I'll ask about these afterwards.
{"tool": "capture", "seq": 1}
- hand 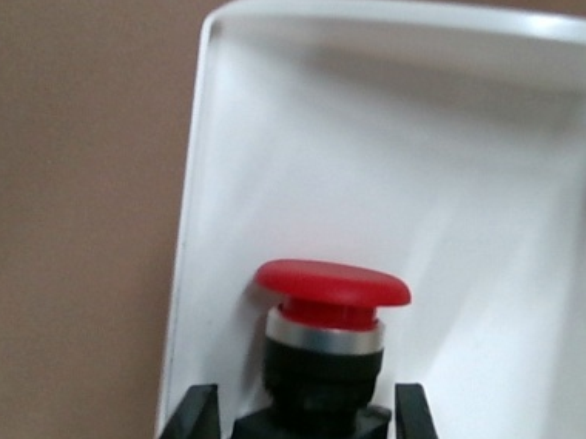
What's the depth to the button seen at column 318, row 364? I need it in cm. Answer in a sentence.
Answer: The estimated depth of the button seen at column 318, row 364 from the camera is 14.4cm.
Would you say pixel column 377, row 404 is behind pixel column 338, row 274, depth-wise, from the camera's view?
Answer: yes
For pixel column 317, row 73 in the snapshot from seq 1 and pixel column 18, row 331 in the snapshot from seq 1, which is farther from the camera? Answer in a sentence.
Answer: Given pixel column 317, row 73 in the snapshot from seq 1 and pixel column 18, row 331 in the snapshot from seq 1, the farther one from the lens is pixel column 18, row 331 in the snapshot from seq 1.
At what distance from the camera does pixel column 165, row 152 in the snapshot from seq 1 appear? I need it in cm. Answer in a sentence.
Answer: The camera is separated from pixel column 165, row 152 in the snapshot from seq 1 by 30.0cm.
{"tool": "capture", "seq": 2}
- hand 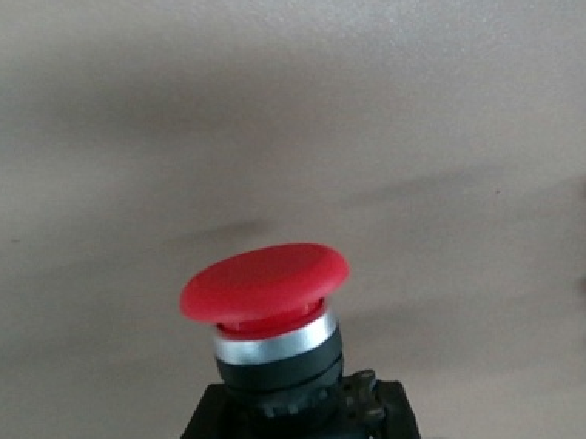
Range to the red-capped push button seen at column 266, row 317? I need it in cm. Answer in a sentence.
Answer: The depth of the red-capped push button seen at column 266, row 317 is 13.2cm.
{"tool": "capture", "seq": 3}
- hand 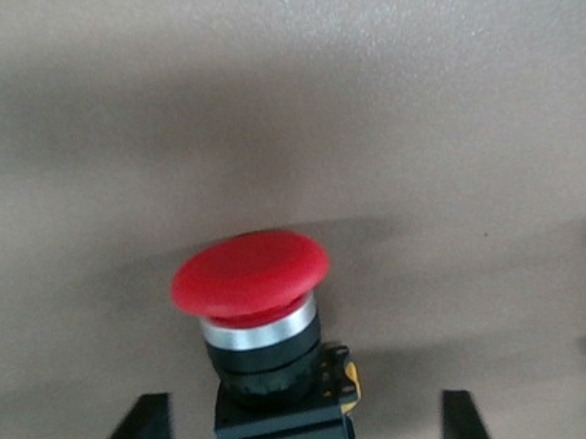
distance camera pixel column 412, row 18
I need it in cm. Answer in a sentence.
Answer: Looking through the camera, pixel column 412, row 18 is about 14.6cm away.
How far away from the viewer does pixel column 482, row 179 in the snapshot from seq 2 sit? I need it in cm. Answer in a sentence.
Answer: The picture puts pixel column 482, row 179 in the snapshot from seq 2 at a depth of 18.8cm.
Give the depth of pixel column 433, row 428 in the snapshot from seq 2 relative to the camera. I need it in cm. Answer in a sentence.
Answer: The camera is separated from pixel column 433, row 428 in the snapshot from seq 2 by 21.4cm.
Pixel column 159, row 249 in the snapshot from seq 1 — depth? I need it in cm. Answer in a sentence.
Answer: Looking through the camera, pixel column 159, row 249 in the snapshot from seq 1 is about 30.7cm away.
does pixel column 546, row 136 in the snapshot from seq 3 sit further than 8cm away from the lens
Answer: yes
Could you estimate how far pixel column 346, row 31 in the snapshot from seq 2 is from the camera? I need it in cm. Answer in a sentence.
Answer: The distance between the camera and pixel column 346, row 31 in the snapshot from seq 2 comes out to 17.4cm.
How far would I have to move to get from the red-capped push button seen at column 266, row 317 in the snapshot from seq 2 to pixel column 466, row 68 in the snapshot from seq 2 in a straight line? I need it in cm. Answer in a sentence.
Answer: distance from the red-capped push button seen at column 266, row 317 in the snapshot from seq 2 to pixel column 466, row 68 in the snapshot from seq 2 is roughly 10.1cm
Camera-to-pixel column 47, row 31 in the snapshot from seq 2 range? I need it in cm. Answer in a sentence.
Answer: The range from the camera to pixel column 47, row 31 in the snapshot from seq 2 is 17.3cm.
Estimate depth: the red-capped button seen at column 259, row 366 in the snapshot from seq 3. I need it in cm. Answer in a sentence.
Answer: From where the picture was taken, the red-capped button seen at column 259, row 366 in the snapshot from seq 3 is about 14.3cm away.
